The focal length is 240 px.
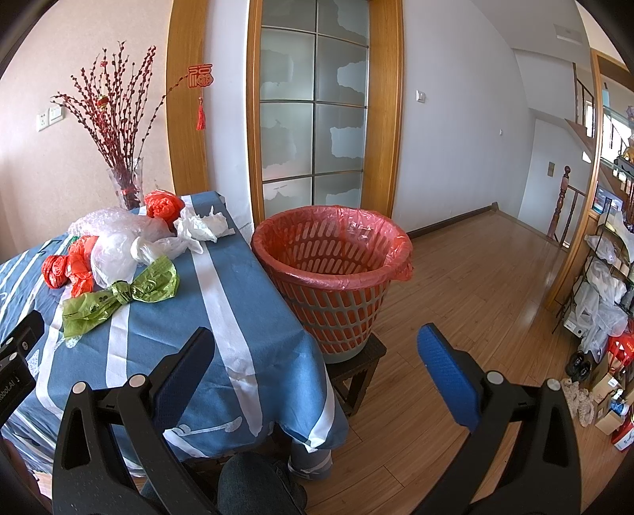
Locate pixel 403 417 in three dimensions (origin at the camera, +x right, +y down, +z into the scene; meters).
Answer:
(0.342, 0.628, 0.772)

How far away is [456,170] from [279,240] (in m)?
2.232

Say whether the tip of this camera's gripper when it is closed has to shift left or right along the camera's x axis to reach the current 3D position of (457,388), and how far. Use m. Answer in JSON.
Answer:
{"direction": "right", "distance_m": 0.049}

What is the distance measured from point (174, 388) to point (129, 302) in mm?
262

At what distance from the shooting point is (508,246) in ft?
6.658

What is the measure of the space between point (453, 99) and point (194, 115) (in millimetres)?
2016

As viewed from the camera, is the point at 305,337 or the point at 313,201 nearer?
the point at 305,337

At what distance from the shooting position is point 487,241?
6.851ft

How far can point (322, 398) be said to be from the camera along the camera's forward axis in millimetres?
273

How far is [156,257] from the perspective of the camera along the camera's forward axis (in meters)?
0.295

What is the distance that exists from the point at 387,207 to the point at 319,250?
124.1 cm

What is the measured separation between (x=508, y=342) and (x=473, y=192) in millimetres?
1997

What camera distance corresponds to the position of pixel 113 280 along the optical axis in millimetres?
250

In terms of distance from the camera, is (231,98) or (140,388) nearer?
(140,388)

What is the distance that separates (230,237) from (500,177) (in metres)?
3.859

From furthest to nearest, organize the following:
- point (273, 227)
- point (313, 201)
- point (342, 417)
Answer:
point (313, 201), point (273, 227), point (342, 417)

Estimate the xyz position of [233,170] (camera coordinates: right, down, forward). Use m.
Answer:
(-0.382, -0.402, 1.030)

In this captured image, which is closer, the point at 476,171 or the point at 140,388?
the point at 140,388

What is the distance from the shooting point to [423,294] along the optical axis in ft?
4.654

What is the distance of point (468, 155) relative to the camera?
6.610 feet

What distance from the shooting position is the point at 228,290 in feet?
0.925

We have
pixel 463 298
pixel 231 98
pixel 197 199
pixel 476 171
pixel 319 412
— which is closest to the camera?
pixel 319 412

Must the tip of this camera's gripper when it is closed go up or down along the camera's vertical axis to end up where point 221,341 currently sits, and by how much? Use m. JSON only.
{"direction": "down", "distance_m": 0.044}

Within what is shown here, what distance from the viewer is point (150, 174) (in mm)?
823

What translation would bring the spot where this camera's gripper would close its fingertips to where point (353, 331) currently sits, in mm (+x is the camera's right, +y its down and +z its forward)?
(67, 98, 303)

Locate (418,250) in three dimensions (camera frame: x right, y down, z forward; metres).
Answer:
(0.835, -0.064, 1.887)

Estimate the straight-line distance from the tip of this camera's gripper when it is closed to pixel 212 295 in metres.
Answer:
0.190
